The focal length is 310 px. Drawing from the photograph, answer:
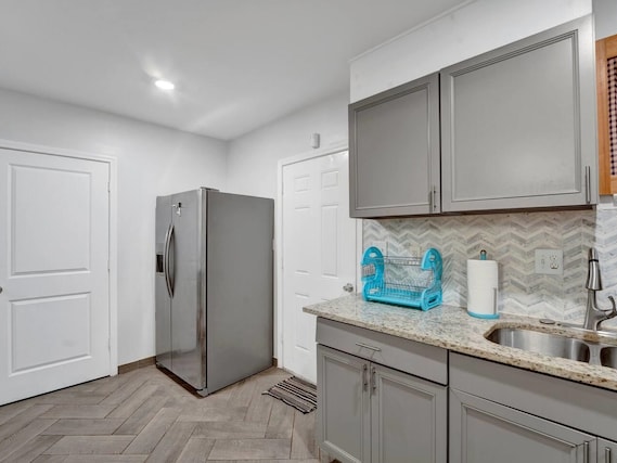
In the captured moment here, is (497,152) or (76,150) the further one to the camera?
(76,150)

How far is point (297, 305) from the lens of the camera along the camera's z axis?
302 cm

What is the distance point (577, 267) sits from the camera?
1.43 meters

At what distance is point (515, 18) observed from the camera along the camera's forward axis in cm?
143

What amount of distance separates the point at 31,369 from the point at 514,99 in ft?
12.7

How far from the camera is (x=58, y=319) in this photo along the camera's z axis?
2.79 meters

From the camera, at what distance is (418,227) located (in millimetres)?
2015

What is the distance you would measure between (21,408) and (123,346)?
0.78 metres

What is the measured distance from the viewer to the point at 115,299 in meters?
3.07

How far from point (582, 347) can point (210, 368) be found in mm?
2522

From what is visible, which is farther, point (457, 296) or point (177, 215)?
point (177, 215)

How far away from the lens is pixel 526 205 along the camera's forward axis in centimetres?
133

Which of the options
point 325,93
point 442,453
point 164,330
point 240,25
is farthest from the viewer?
point 164,330

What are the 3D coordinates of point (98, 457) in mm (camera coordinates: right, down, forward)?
(-1280, 1378, 1966)

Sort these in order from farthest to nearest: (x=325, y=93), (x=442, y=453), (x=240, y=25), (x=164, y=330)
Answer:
(x=164, y=330)
(x=325, y=93)
(x=240, y=25)
(x=442, y=453)

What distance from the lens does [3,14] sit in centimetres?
173

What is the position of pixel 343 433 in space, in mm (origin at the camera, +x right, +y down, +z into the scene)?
(191, 1091, 1685)

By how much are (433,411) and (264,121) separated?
293 centimetres

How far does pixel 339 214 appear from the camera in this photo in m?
2.60

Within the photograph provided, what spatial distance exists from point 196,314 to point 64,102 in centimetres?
220

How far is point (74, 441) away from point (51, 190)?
1.96m

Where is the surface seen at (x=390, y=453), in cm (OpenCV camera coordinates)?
(40, 106, 148)

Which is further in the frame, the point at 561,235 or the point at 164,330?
the point at 164,330
